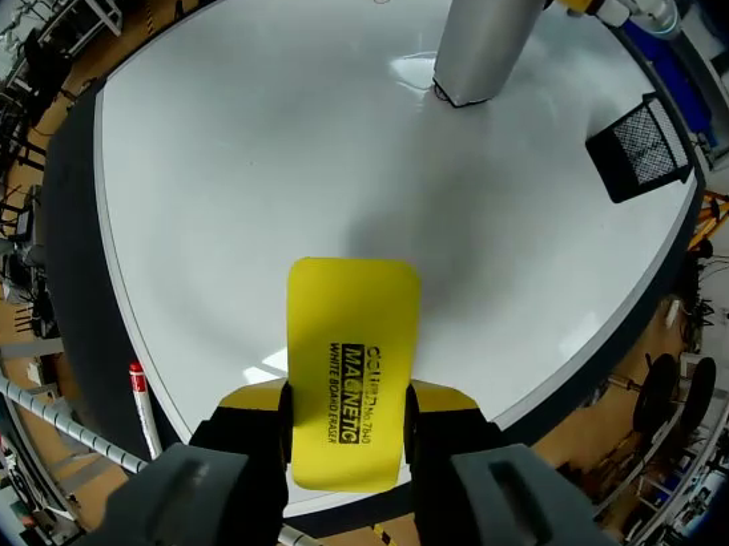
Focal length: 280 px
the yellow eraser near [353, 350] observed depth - 95 millimetres.
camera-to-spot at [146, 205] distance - 189 millimetres.
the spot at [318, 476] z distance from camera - 95 millimetres.
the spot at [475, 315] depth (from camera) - 190 millimetres.
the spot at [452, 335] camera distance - 189 millimetres.
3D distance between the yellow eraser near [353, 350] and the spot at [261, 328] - 115 millimetres.
